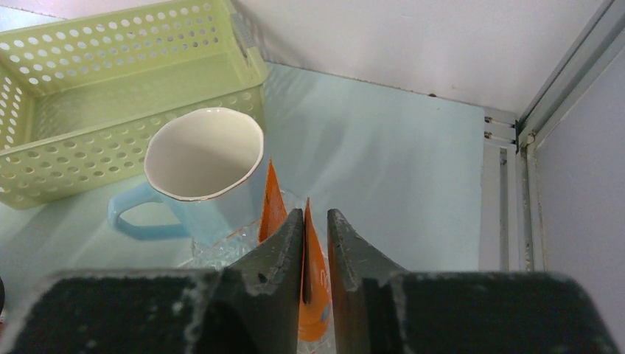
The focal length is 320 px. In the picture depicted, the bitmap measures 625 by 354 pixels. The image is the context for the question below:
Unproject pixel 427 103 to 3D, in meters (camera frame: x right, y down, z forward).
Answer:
(0.148, -0.098, 0.415)

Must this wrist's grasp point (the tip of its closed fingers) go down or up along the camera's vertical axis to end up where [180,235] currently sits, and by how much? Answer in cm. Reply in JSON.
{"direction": "down", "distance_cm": 3.0}

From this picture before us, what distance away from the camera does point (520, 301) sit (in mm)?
33

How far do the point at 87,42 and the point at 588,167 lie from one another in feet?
1.924

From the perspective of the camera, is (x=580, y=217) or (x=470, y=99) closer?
(x=580, y=217)

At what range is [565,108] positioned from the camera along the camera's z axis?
1.218 ft

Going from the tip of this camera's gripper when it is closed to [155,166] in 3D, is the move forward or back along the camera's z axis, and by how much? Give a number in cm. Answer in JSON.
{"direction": "forward", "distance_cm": 6.4}

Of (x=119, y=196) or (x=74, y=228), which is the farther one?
(x=74, y=228)

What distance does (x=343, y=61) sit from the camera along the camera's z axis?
0.453 m

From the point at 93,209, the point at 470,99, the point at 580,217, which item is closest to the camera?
the point at 580,217

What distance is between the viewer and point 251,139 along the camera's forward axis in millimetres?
236

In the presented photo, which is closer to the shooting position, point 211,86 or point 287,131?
point 287,131

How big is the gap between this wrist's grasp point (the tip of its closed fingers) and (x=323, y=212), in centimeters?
17.1

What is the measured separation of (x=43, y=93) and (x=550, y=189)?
0.646m

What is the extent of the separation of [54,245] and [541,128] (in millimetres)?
566

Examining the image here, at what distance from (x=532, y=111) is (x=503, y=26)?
0.399ft

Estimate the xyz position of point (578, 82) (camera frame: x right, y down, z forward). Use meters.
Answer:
(0.296, -0.107, 0.352)

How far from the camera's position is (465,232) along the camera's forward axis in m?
0.306

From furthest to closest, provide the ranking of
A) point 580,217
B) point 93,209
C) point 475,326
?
1. point 93,209
2. point 580,217
3. point 475,326

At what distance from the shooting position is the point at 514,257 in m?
0.317

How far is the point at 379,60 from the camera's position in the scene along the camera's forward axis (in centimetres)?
43.4

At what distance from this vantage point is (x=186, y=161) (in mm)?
242

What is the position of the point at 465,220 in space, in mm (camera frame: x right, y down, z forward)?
(150, 42, 314)

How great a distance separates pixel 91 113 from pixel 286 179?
272 mm

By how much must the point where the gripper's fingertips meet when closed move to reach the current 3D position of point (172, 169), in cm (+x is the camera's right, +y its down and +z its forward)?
(-10.3, -2.4, 8.0)

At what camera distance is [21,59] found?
0.383 m

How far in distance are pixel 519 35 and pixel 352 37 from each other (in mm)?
195
